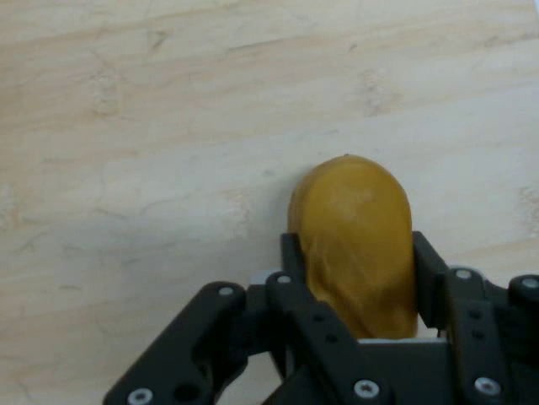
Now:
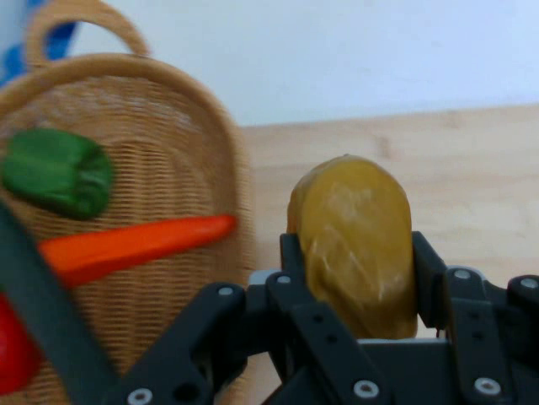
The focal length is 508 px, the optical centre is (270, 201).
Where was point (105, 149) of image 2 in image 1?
out of view
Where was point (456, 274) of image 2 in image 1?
on the gripper
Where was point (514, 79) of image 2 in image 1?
out of view
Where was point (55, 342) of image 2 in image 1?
out of view
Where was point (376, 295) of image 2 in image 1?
moved
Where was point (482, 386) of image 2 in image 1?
on the gripper
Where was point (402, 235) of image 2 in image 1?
moved
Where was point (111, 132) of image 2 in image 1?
out of view
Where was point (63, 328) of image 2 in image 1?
out of view
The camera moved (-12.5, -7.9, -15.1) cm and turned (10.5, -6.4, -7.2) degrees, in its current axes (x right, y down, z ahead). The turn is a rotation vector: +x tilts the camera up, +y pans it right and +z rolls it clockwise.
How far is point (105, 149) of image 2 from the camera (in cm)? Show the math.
In image 1: out of view, so can't triangulate
Depth by eye ≈ 47.9 cm
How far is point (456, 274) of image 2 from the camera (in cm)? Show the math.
In image 1: it moves with the camera, so can't triangulate
Depth by eye ≈ 14.8 cm
